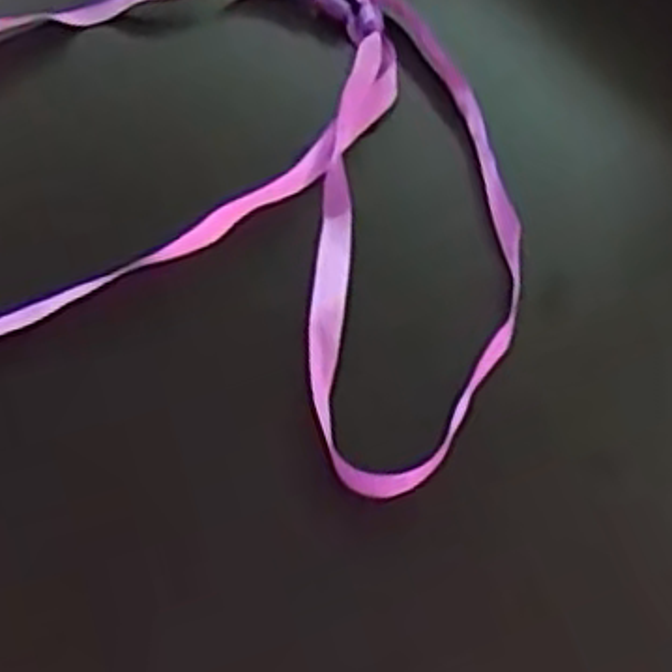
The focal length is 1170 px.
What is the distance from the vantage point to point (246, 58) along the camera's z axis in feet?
1.483

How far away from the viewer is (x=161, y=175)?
47.8cm

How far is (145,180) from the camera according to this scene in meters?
0.479

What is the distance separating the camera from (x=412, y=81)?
0.417m

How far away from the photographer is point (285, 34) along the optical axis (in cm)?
45.0

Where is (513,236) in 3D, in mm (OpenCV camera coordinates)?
(57, -33, 380)

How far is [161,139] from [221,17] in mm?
55

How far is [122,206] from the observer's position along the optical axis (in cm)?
48.8

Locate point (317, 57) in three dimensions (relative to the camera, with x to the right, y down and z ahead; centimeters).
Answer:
(-0.7, -11.1, 45.5)

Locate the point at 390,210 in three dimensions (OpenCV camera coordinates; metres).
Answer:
(0.018, -0.042, 0.388)

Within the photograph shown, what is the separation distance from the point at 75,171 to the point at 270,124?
0.082 meters

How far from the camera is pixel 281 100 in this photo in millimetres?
462

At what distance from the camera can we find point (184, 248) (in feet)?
1.226

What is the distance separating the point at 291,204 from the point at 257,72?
88 millimetres

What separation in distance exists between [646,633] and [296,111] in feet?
0.790

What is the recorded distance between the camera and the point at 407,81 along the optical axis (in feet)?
1.367
